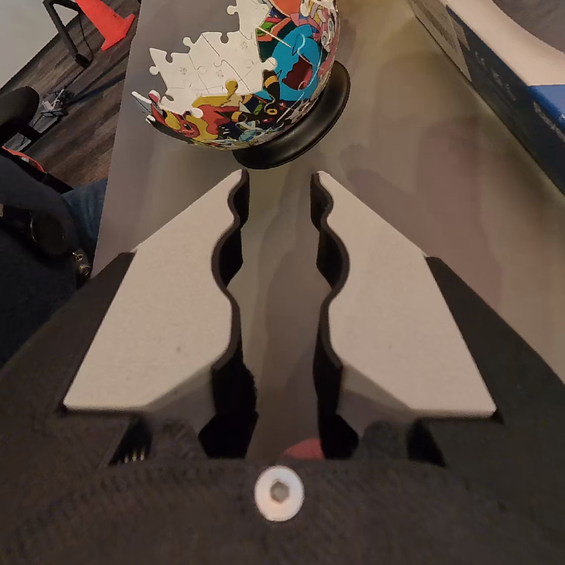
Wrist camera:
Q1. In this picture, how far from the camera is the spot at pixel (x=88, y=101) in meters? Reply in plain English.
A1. Close to 2.8 metres.

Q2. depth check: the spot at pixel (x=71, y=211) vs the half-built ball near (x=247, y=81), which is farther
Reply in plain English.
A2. The spot at pixel (x=71, y=211) is farther.

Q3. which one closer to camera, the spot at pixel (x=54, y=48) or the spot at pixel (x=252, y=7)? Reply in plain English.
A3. Going with the spot at pixel (x=252, y=7).

